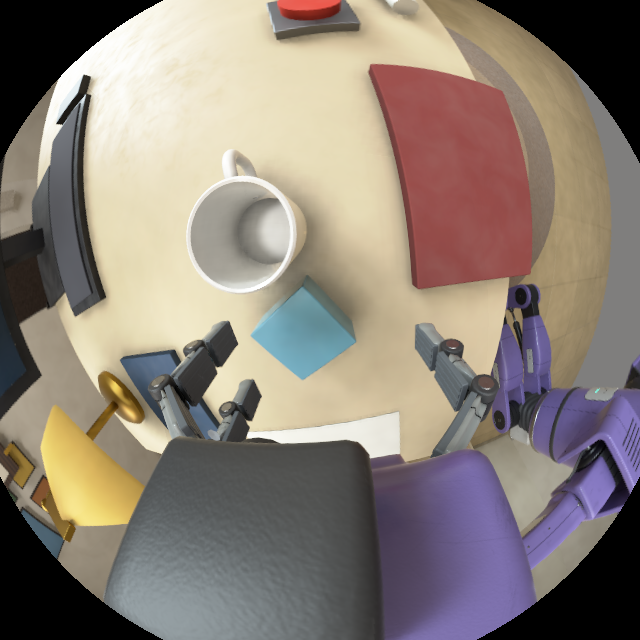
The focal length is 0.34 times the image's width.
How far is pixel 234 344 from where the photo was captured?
5.71 inches

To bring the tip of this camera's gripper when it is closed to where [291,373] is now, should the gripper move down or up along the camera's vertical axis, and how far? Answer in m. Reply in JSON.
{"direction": "down", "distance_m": 0.054}

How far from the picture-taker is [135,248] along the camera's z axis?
0.733ft

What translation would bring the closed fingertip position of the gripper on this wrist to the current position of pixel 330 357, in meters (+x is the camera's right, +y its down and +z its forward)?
(0.006, 0.017, 0.073)

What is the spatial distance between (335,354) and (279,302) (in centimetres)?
8.2

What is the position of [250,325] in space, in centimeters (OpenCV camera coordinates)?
(-9.0, 0.7, 26.9)

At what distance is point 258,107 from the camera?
0.152m

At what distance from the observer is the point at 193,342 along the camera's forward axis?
0.117 metres

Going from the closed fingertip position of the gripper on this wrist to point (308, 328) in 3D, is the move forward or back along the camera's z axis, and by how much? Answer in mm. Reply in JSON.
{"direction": "forward", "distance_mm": 59}

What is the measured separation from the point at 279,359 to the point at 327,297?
0.284 ft

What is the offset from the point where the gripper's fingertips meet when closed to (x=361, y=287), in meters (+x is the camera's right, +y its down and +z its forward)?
(0.042, -0.060, 0.090)

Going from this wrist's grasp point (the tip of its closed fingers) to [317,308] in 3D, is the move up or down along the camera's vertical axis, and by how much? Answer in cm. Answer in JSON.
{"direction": "up", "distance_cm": 3.3}

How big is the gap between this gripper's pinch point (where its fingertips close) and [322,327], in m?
0.060

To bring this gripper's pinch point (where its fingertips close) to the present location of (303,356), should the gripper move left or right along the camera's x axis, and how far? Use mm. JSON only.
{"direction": "left", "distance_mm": 23}

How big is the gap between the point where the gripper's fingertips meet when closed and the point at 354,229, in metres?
0.139

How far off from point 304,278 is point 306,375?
0.353ft

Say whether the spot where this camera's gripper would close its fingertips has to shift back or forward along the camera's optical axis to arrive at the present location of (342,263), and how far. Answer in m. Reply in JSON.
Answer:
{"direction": "forward", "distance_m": 0.080}

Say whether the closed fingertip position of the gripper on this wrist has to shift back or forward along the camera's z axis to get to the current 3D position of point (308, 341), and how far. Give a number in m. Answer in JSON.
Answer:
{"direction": "forward", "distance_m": 0.065}

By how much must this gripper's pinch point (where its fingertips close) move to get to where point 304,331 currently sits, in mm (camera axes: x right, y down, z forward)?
(-21, -11, 61)

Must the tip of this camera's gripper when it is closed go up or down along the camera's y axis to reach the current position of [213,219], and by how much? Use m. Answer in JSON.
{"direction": "up", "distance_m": 0.109}
